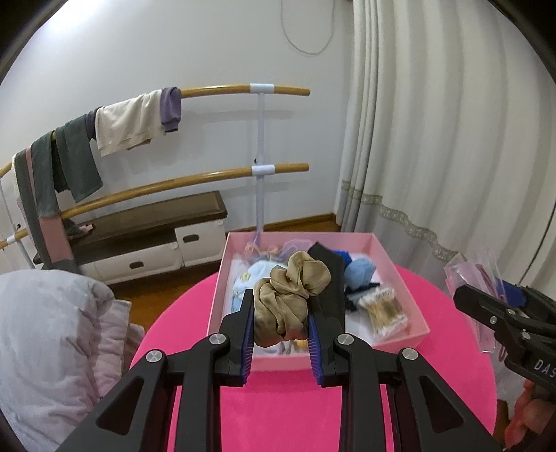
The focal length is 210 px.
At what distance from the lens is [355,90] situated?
1265mm

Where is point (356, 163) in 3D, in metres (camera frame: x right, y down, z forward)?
(0.644, -0.563, 1.584)

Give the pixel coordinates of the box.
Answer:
[400, 274]

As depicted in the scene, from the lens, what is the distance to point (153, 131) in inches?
33.21

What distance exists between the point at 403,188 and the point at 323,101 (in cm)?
79.0

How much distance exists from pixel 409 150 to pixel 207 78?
4.087 ft

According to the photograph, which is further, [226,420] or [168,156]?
[168,156]

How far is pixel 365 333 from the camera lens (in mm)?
268

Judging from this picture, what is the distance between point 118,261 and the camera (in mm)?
1080

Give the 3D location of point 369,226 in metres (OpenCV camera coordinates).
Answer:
(0.723, -0.062, 1.559)

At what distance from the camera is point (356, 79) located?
1208 mm

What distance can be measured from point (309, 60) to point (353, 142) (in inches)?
27.59

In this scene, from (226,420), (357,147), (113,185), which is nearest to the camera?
(226,420)

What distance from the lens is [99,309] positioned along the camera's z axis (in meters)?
0.43

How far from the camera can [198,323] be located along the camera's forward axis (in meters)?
0.29

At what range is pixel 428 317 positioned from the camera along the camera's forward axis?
0.889 feet

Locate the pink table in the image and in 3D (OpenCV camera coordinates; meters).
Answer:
[278,410], at (0.005, 0.195, 0.189)

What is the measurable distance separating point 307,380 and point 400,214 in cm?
129.0

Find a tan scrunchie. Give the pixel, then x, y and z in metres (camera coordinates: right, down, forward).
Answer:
(288, 295), at (0.007, 0.030, 0.106)

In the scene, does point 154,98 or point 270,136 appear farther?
point 270,136
